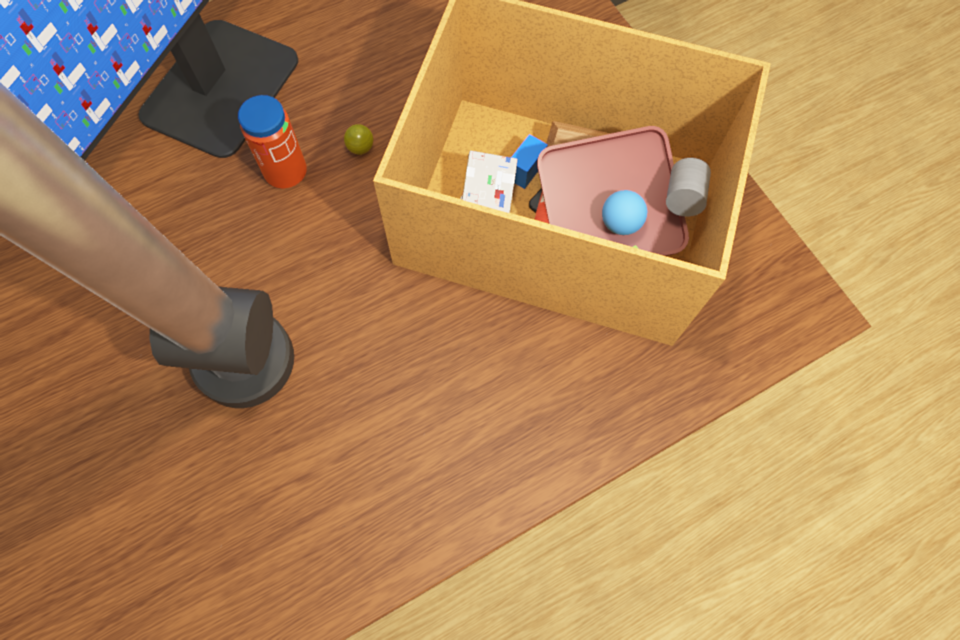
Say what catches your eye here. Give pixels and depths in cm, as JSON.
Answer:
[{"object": "box", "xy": [489, 180], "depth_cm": 98.8}]

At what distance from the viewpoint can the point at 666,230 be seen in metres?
0.96

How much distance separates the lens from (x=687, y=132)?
1.03 meters

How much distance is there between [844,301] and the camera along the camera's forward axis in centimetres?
101.4

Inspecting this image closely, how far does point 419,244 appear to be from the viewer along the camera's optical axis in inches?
36.98

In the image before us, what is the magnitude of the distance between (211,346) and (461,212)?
0.31 m

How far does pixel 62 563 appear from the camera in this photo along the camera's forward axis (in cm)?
88.1

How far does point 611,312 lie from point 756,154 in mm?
1470

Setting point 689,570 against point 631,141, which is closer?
point 631,141

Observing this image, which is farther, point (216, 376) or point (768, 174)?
point (768, 174)

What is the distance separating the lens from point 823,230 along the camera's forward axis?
2.09 m

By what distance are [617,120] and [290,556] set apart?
736mm

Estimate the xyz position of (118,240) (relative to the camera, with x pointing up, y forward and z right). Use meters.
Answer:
(0.061, 0.557, -0.275)

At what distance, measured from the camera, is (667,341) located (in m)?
0.98

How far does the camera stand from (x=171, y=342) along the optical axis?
2.660 ft

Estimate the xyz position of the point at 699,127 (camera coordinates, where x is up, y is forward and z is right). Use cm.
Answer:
(26.8, 101.7, 30.5)

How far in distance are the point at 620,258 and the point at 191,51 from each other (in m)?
0.69

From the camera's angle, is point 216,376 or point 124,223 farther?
point 216,376
